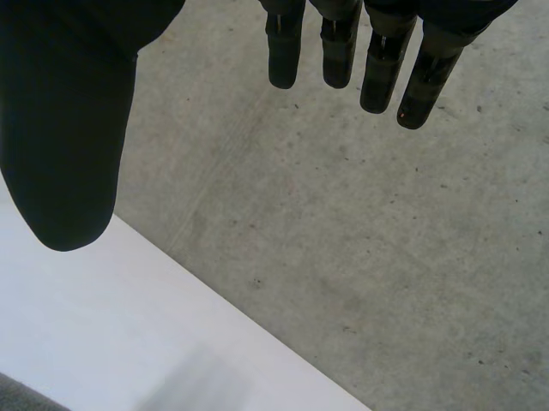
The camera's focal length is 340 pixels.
<question>Estimate the camera's range to the spot at <121, 394>.</question>
<answer>In camera coordinates, the spot at <121, 394> has a depth of 0.388 m.</answer>
<question>Between the spot at <382, 231> and the spot at <121, 394>, how far is it?</question>
<answer>The actual distance between the spot at <121, 394> and the spot at <382, 231> is close to 0.503 m.</answer>
<question>Give the depth of the spot at <282, 186> relative to the camera.</question>
<answer>The camera sees the spot at <282, 186> at a depth of 0.698 m.</answer>
<question>Which of the two, the spot at <374, 171> or the spot at <42, 363>, is further from the camera?</question>
<answer>Of the two, the spot at <374, 171> and the spot at <42, 363>, the farther is the spot at <374, 171>.</answer>
<question>If you measured straight from the spot at <282, 186> to the spot at <374, 171> with a ruler, what would you get?</question>
<answer>A string stretched from the spot at <282, 186> to the spot at <374, 171> would measure 0.184 m.</answer>
<question>Camera distance of the spot at <442, 107>?</question>
<answer>The distance from the camera to the spot at <442, 107> is 0.625 m.</answer>
<question>Estimate how far the spot at <42, 363> lies from the spot at <442, 107> in the physical scene.</question>
<answer>Taking depth into account, the spot at <442, 107> and the spot at <42, 363> are 0.718 m apart.</answer>
